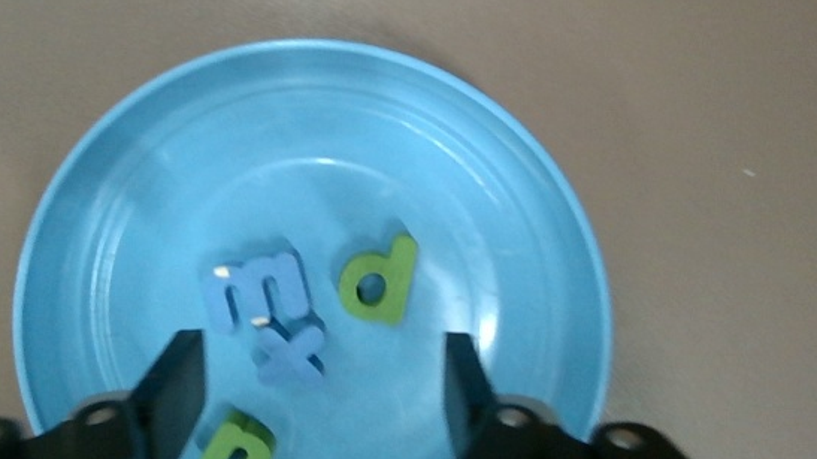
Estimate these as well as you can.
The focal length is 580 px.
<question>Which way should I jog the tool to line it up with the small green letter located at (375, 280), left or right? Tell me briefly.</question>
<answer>Right, as far as I can tell.</answer>
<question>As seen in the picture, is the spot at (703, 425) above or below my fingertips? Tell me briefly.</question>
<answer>The spot at (703, 425) appears below the fingertips in the picture.</answer>
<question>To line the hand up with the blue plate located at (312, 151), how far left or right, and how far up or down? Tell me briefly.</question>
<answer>It needs 6 millimeters left and 61 millimeters up.</answer>
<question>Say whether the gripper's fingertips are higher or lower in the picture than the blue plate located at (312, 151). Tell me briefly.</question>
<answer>The gripper's fingertips are lower in the picture.</answer>
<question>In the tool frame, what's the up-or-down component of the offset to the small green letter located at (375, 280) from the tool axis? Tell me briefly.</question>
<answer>I'd say 14 millimeters up.</answer>
